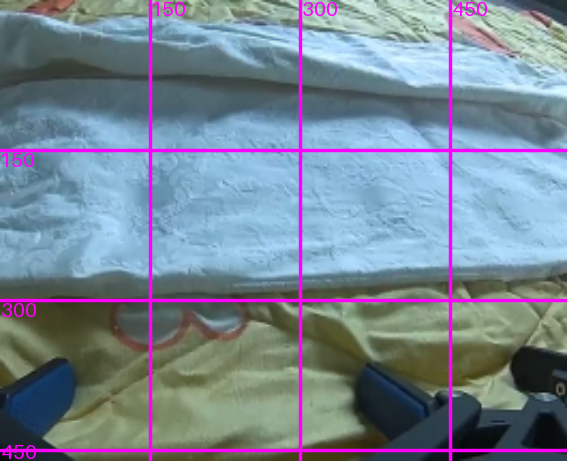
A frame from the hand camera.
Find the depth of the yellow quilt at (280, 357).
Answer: about 0.156 metres
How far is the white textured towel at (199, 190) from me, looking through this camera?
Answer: about 0.210 metres
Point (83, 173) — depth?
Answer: about 0.201 metres
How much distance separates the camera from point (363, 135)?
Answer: about 0.260 metres
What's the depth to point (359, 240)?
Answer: about 0.200 metres
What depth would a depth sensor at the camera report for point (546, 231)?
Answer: about 0.229 metres
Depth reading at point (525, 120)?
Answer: about 0.323 metres
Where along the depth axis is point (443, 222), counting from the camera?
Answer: about 0.216 metres
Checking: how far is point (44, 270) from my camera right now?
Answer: about 0.155 metres
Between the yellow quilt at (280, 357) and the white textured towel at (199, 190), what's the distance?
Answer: about 0.095 metres
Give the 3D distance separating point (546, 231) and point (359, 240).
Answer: about 0.130 metres
